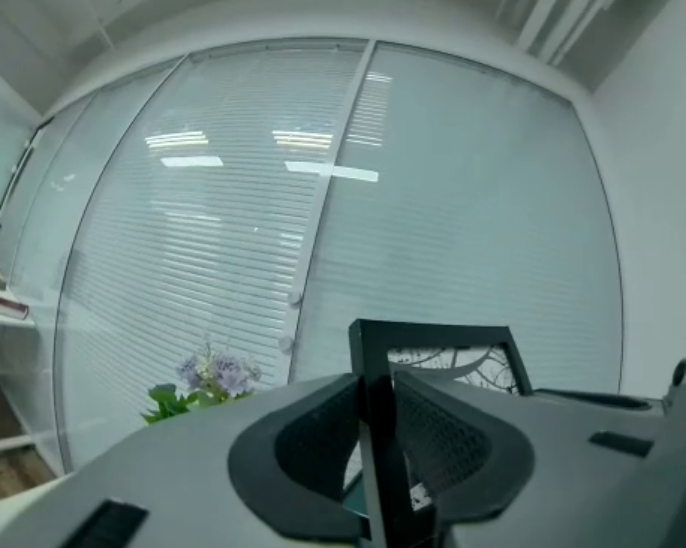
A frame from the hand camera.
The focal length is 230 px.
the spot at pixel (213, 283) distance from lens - 55 cm.
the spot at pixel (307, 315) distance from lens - 53 cm.
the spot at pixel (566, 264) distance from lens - 49 cm.
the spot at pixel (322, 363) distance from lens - 50 cm.
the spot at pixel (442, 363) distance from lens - 13 cm.
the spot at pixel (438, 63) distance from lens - 72 cm.
